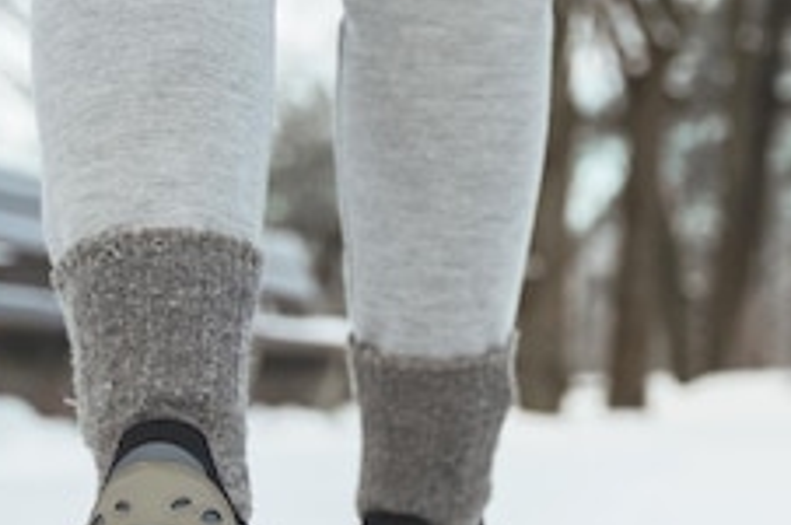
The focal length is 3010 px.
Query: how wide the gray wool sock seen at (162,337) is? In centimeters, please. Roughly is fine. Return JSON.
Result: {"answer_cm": 9}
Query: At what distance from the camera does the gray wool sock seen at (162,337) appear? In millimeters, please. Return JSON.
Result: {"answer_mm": 1327}
